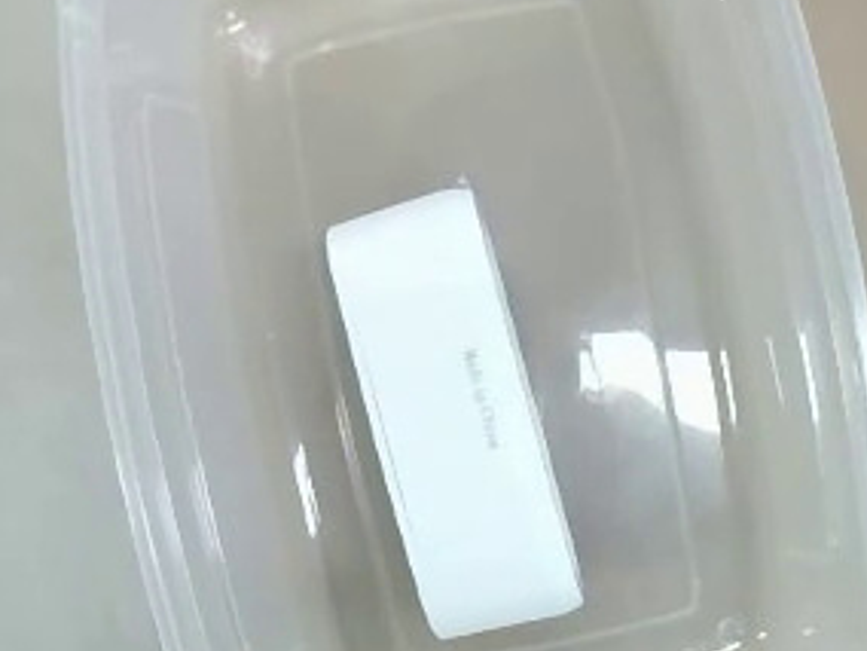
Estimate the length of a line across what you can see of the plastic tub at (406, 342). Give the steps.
Actual span ≈ 21.6 cm
Edges: (104, 399), (854, 259)
Span in pixels = √((854 - 104)² + (399 - 259)²) = 763 px
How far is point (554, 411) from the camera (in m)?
0.405
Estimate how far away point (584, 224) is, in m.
0.401
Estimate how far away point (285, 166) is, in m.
0.391
